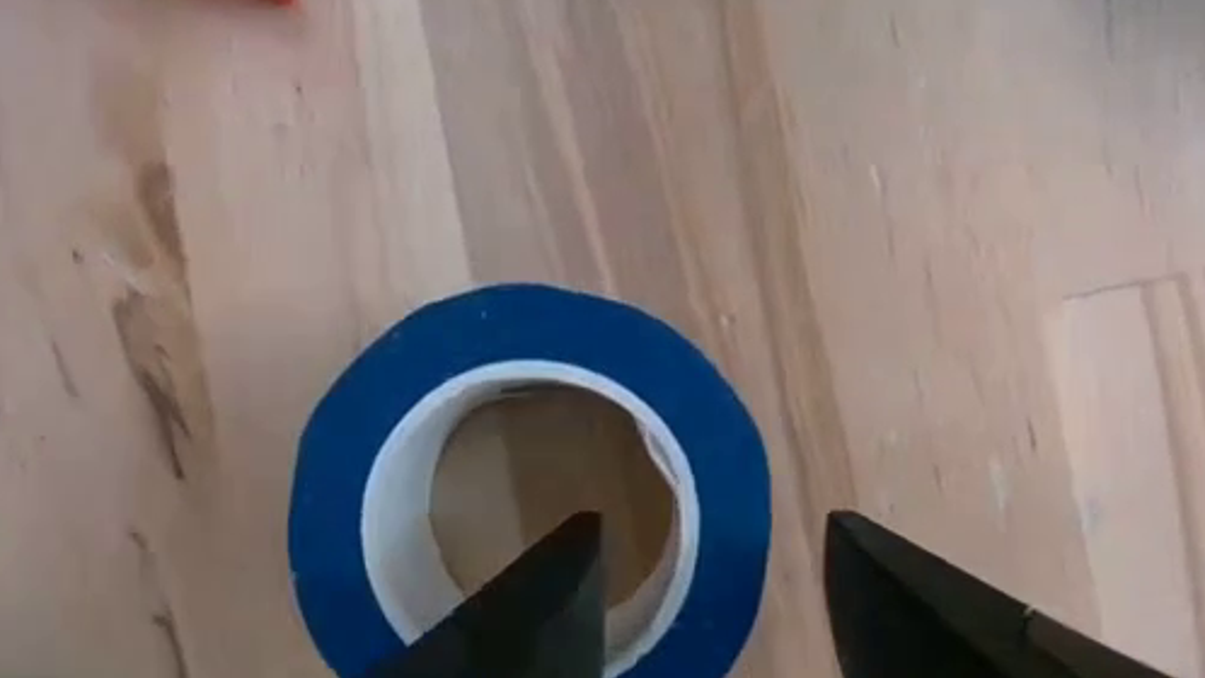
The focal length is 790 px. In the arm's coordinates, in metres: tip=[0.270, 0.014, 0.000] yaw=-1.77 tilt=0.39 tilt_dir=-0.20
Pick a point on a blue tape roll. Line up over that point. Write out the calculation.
Blue tape roll: pixel (548, 325)
Going straight down, the gripper lands at: (726, 540)
Error right in the image ~ -0.024 m
Error up in the image ~ 0.028 m
Image right, in the arm's axes = (cos(yaw), sin(yaw)) = (cos(-1.77), sin(-1.77)) = (-0.198, -0.980)
Image up, in the arm's axes = (-sin(yaw), cos(yaw)) = (0.980, -0.198)
Move = error right * image right + error up * image up = -0.024 * (-0.198, -0.980) + 0.028 * (0.980, -0.198) = (0.032, 0.018) m
Target = tip + move = (0.270, 0.014) + (0.032, 0.018) = (0.302, 0.032) m
Length of the move = sqrt(0.032**2 + 0.018**2) = 0.037 m
Lined up before the move (within 0.02 m)? 0.037 >= 0.02, so no
